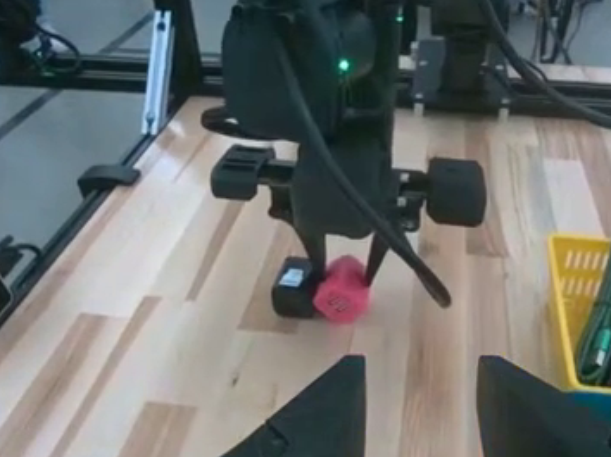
Give me the width of the small red-pink block at x=342, y=295, please. (in millimeters)
Around 38 millimetres.
